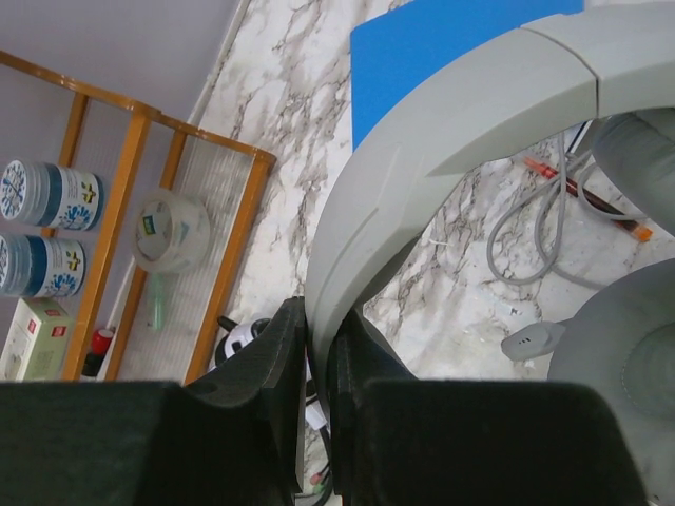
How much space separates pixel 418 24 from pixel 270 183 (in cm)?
24.4

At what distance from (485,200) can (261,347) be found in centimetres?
33.3

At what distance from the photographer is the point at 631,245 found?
12.72 inches

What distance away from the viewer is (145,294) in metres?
0.622

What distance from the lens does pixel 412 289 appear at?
415mm

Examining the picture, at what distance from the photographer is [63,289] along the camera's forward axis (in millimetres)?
434

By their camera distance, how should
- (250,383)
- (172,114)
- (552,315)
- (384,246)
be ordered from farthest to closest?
1. (172,114)
2. (552,315)
3. (384,246)
4. (250,383)

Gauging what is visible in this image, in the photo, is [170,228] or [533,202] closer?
[533,202]

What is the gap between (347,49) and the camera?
47.3cm

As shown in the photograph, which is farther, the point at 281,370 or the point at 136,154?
the point at 136,154

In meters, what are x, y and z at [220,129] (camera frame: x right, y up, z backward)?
(-0.168, 0.180, -0.575)

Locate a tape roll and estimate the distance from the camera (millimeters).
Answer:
(170, 231), 524 millimeters

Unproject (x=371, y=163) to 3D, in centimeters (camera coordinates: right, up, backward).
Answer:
(0.8, 2.4, -10.6)

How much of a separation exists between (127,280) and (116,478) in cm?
69.5

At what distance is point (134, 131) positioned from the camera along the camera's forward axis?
0.409 m

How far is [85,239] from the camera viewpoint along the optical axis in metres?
0.448

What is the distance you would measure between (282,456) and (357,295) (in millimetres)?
49

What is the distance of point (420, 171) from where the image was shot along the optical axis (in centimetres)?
9.0
